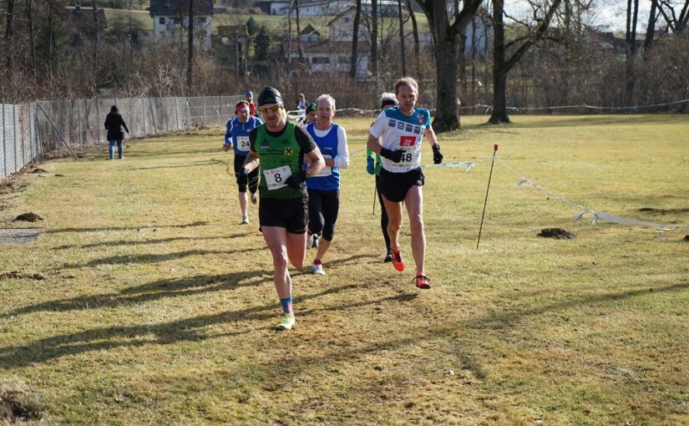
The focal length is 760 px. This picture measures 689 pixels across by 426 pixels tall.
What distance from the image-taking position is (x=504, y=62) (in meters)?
48.1

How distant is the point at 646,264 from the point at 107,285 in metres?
6.78

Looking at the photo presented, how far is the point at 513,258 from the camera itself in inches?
407

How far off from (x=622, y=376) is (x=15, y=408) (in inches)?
174

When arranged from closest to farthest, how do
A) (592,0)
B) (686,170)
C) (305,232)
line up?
1. (305,232)
2. (686,170)
3. (592,0)

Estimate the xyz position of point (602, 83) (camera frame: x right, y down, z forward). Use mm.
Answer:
(21610, -10805, 63969)

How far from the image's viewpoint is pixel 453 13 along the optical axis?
4884 cm

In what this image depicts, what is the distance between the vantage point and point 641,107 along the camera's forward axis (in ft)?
184

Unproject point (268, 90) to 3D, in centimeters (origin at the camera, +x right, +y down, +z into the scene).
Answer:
(-70, -112, 699)

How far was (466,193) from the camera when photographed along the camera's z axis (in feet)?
56.9

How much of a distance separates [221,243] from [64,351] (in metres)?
5.18

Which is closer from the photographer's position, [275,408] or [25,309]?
[275,408]

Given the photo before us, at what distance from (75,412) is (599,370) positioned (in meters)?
3.89

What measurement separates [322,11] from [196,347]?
69.2m

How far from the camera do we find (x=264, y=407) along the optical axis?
5316 mm

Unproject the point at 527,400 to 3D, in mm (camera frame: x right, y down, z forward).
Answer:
(1287, 1319, 5375)

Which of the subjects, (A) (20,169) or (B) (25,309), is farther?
(A) (20,169)

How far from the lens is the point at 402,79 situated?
837 centimetres

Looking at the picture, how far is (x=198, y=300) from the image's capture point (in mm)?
8266

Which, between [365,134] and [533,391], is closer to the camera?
[533,391]

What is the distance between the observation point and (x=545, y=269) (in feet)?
31.7

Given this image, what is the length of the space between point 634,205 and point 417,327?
9731 mm

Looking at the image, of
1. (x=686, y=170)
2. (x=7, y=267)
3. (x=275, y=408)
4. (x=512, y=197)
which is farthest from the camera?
(x=686, y=170)
